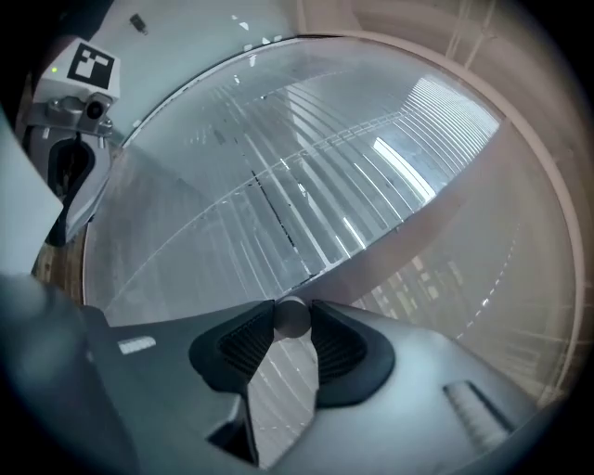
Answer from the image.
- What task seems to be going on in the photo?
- A gripper appears to be grasping or handling a large, round, shiny object by a small piece between its fingers.
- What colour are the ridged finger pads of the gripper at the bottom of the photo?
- The ridged finger pads are black.
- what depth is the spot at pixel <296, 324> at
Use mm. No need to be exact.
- about 97 mm
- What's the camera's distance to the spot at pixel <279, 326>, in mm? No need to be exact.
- about 97 mm
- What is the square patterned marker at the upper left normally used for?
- It is normally used to let a camera identify and track the position of the device to which it is attached.
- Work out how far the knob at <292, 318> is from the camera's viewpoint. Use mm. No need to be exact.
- about 97 mm
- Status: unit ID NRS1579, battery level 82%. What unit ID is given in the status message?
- The unit ID given in the status message is NRS1579.
